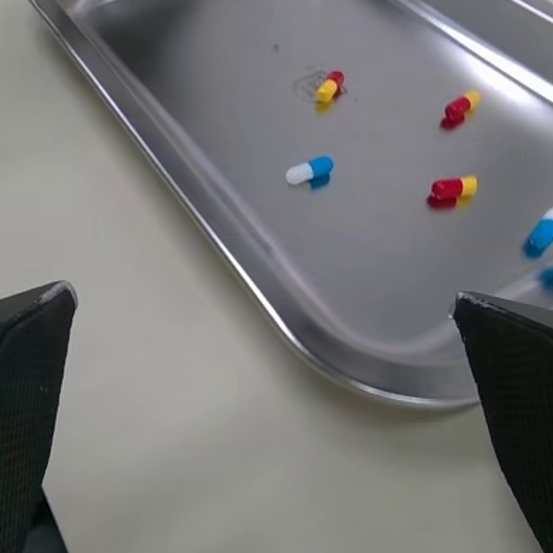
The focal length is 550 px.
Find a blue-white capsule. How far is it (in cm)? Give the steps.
Pixel: (318, 166)
Endpoints: (286, 178), (333, 162)
Size in the image = sqrt((333 - 286)^2 + (178 - 162)^2) = 50 px
True size ≈ 2.0 cm
Depth = focal length * true size / size in the image = 550 * 2.0 / 50 = 22.0 cm
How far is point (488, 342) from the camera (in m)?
0.092
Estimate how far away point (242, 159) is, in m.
0.236
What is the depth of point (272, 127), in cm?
24.8
